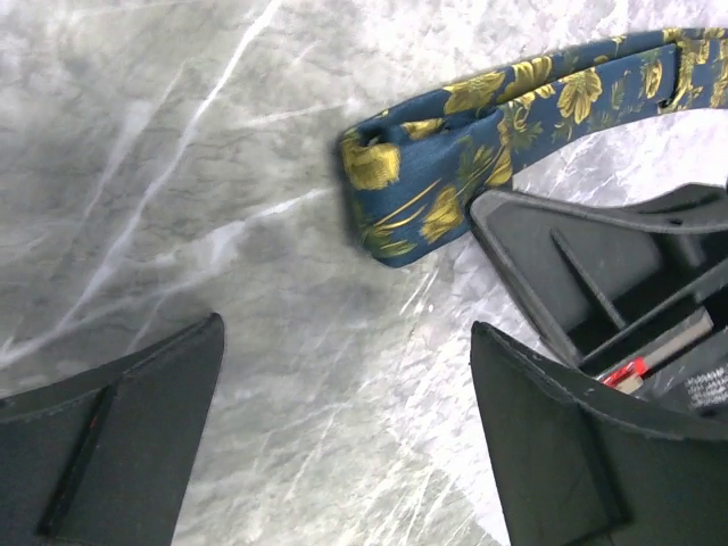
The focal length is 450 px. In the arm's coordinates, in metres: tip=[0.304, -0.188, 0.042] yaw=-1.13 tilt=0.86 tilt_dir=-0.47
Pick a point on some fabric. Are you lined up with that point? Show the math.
Fabric: at (458, 141)
Spot straight below the gripper: (293, 298)
Gap right in the picture ≈ 0.059 m
Gap up in the picture ≈ 0.056 m
Picture right, in the arm's axes = (cos(yaw), sin(yaw)) = (cos(-1.13), sin(-1.13)) = (0.427, -0.904)
Picture up, in the arm's axes = (-sin(yaw), cos(yaw)) = (0.904, 0.427)
Move = gap right × picture right + gap up × picture up = 0.059 × (0.427, -0.904) + 0.056 × (0.904, 0.427) = (0.076, -0.029) m
Target = tip + move = (0.304, -0.188) + (0.076, -0.029) = (0.380, -0.217) m
Distance to move = √(0.076² + (-0.029)²) = 0.081 m
Lined up (within 0.02 m)? 0.081 ≥ 0.02, so no
